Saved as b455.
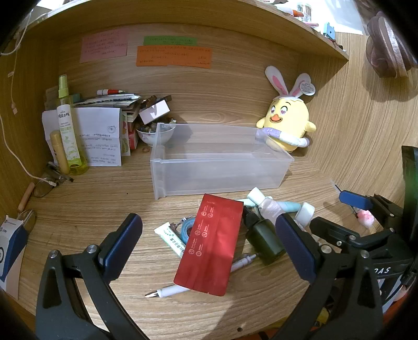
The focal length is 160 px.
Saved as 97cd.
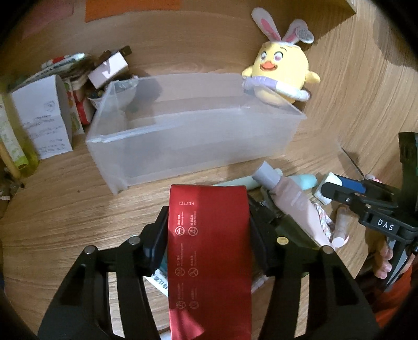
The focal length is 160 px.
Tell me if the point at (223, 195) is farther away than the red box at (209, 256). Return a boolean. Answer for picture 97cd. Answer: true
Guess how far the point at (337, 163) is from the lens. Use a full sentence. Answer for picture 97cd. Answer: From where the picture was taken, the point at (337, 163) is about 9.9 inches away.
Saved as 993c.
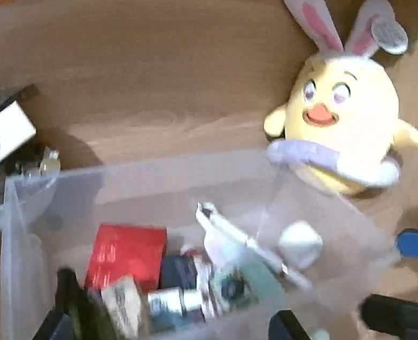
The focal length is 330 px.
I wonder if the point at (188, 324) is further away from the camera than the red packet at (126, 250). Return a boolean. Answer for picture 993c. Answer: false
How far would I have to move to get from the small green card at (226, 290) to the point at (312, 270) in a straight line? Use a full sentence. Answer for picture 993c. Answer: The distance of the small green card at (226, 290) from the point at (312, 270) is about 4.2 inches.
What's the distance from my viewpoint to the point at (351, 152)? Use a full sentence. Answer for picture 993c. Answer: The photo places the point at (351, 152) at a depth of 13.6 inches.
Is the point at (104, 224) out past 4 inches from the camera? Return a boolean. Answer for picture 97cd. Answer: true
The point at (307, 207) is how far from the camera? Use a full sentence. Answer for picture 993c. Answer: The point at (307, 207) has a depth from the camera of 11.9 inches.
